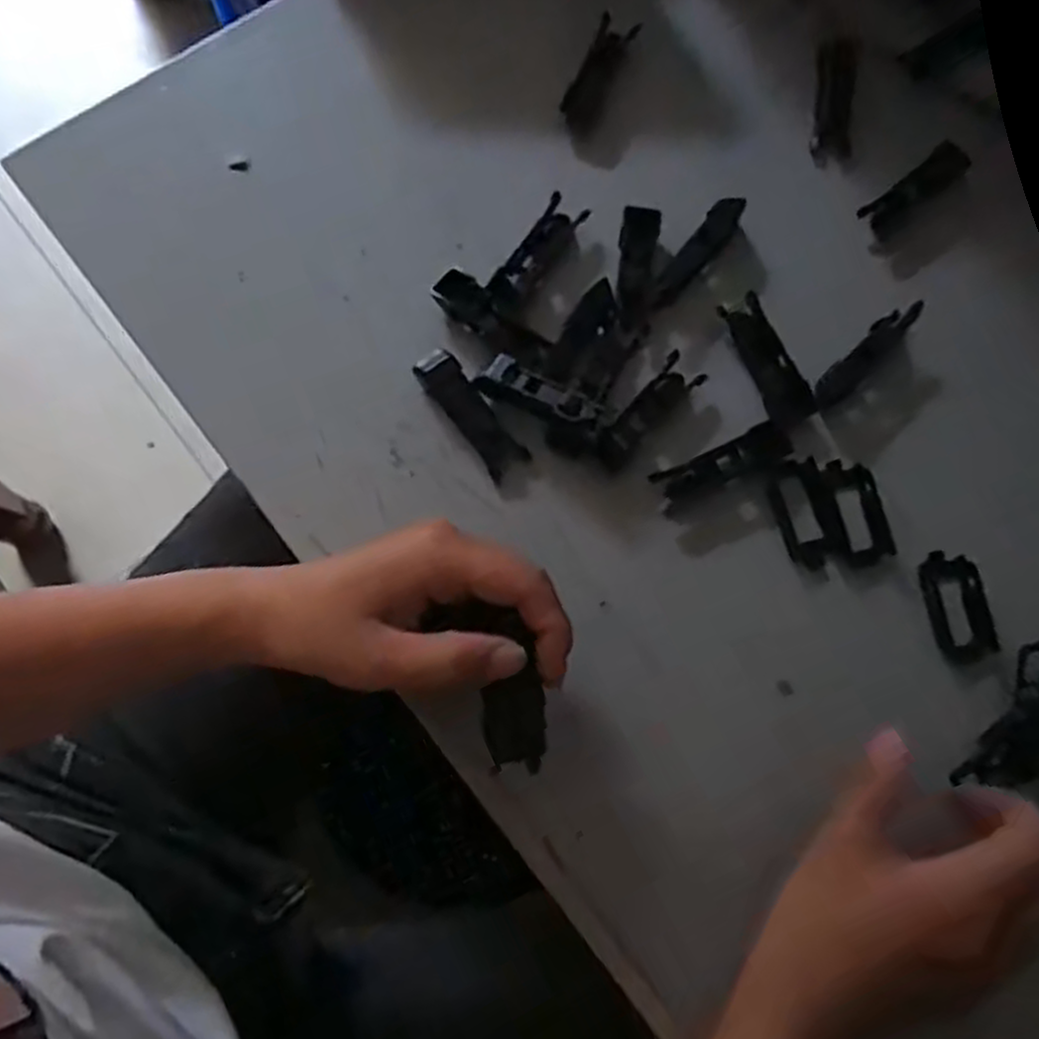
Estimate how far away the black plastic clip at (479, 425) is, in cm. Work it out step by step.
Edge pixels: (427, 357), (508, 464)
Physical span ~ 6.2 cm
Span in the image = sqrt((508 - 427)**2 + (464 - 357)**2) = 134 px
Focal length ~ 790 px
Distance from the camera = focal length * physical span / span in the image = 790 * 6.2 / 134 = 36.6 cm
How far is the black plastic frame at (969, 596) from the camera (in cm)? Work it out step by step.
Edge pixels: (939, 550), (972, 662)
Physical span ~ 5.4 cm
Span in the image = sqrt((972 - 939)**2 + (662 - 550)**2) = 117 px
Distance from the camera = focal length * physical span / span in the image = 790 * 5.4 / 117 = 36.5 cm
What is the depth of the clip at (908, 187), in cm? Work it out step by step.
Edge pixels: (870, 227), (964, 151)
Physical span ~ 6.1 cm
Span in the image = sqrt((964 - 870)**2 + (227 - 151)**2) = 121 px
Distance from the camera = focal length * physical span / span in the image = 790 * 6.1 / 121 = 39.8 cm
